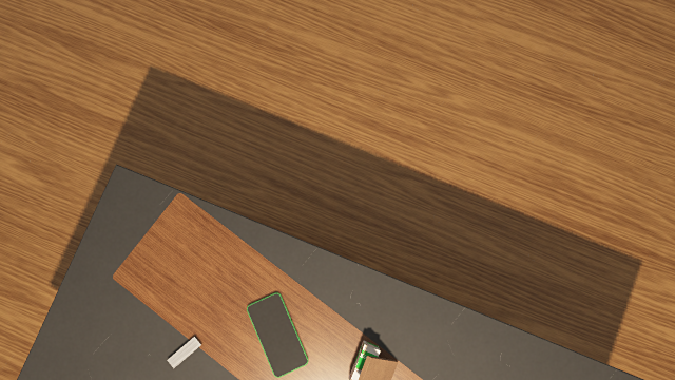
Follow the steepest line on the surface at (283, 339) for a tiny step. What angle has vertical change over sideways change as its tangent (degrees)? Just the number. 0
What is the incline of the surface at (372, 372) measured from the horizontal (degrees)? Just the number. 51
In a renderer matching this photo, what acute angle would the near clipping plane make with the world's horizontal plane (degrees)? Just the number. 7
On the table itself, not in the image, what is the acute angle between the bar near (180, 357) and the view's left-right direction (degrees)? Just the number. 41
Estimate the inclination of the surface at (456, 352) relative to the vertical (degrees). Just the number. 90
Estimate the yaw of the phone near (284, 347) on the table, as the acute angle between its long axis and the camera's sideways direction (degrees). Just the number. 66
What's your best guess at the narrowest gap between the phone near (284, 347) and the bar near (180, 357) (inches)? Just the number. 4.0
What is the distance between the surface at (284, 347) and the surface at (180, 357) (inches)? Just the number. 7.6
